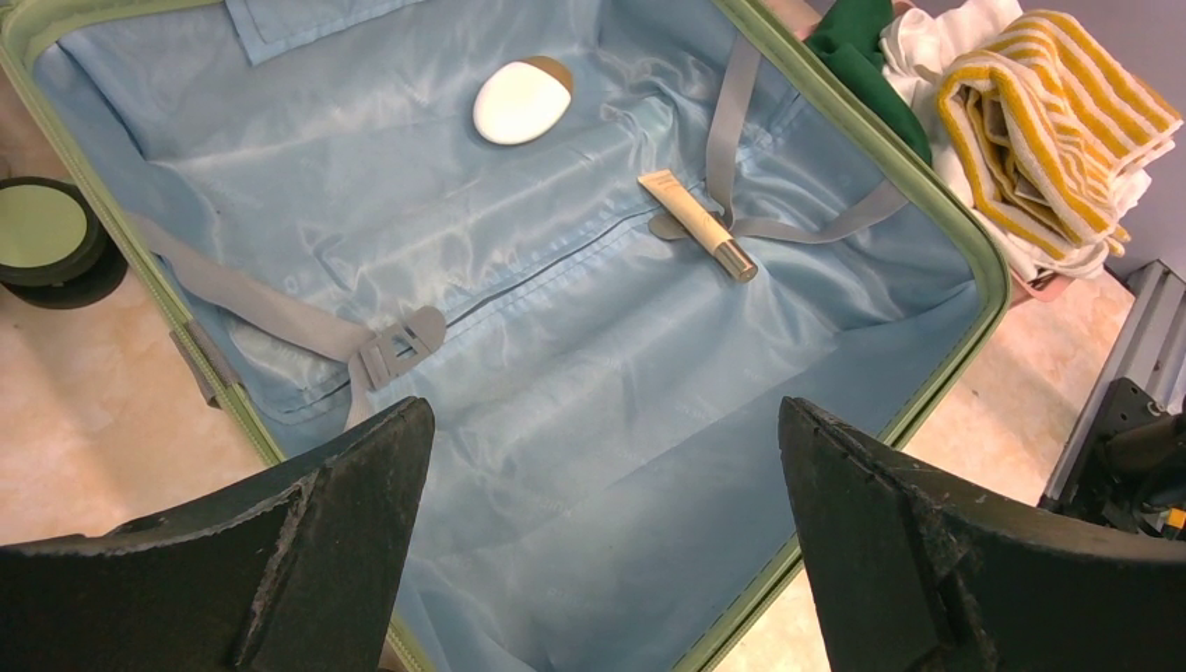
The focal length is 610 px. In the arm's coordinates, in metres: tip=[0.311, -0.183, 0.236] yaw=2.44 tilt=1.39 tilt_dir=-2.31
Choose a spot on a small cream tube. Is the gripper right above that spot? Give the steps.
Small cream tube: at (698, 223)
Going straight down, the gripper lands at: (512, 561)
Offset right in the picture ≈ 0.115 m
Offset up in the picture ≈ 0.236 m
Picture right, in the arm's axes = (cos(yaw), sin(yaw)) = (cos(2.44), sin(2.44)) = (-0.764, 0.645)
Picture up, in the arm's axes = (-sin(yaw), cos(yaw)) = (-0.645, -0.764)
Move = offset right × picture right + offset up × picture up = 0.115 × (-0.764, 0.645) + 0.236 × (-0.645, -0.764) = (-0.240, -0.106) m
New position = tip + move = (0.311, -0.183) + (-0.240, -0.106) = (0.071, -0.289) m
Distance to move = √((-0.240)² + (-0.106)²) = 0.262 m
Lined up (within 0.02 m)? 0.262 ≥ 0.02, so no
